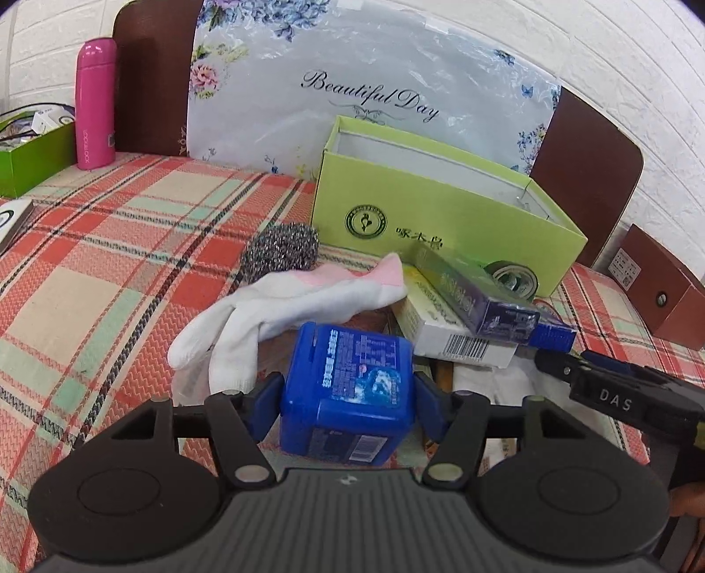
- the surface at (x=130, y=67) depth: 310 millimeters
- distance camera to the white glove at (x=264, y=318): 167 millimeters
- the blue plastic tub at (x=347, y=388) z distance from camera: 128 millimeters
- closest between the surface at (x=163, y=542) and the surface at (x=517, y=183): The surface at (x=163, y=542)
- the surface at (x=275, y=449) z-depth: 155 millimeters
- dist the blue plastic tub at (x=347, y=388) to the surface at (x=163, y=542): 97 millimeters
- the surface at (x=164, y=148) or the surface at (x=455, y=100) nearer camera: The surface at (x=455, y=100)
